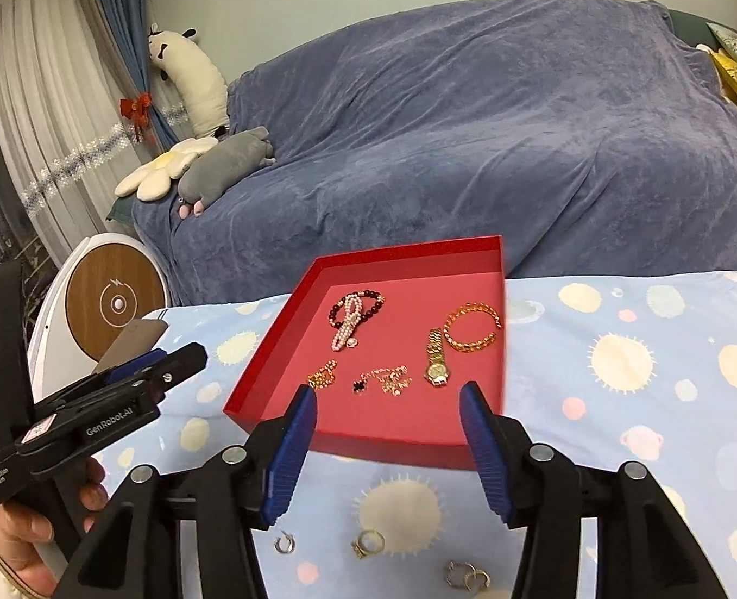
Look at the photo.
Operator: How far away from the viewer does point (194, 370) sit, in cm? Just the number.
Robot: 18.5
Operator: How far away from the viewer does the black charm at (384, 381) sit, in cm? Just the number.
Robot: 30.8
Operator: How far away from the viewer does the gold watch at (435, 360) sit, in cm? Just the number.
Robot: 30.0
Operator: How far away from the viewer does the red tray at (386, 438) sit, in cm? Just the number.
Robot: 20.7
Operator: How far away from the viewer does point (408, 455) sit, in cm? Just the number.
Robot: 21.8
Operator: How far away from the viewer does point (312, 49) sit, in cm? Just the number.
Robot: 114.2
